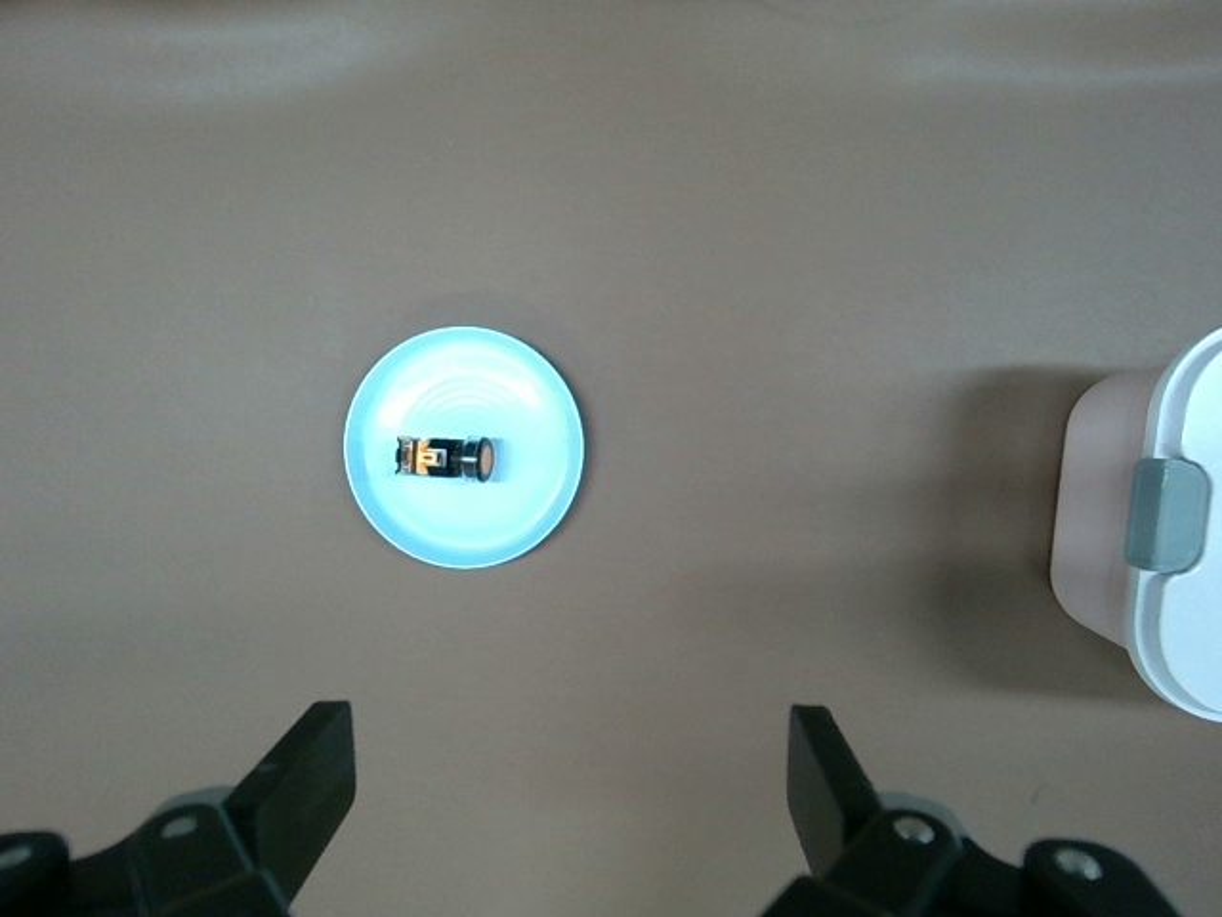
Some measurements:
Prompt: Ignore everything else; how wide is the light blue plate? No need to be exact.
Response: about 0.19 metres

Prompt: Which has the larger depth value, the white box or the light blue plate?
Response: the light blue plate

Prompt: Tell me the distance between the orange switch seen at (443, 461) and the light blue plate seen at (461, 533). No need to be exact.
Response: about 0.07 metres

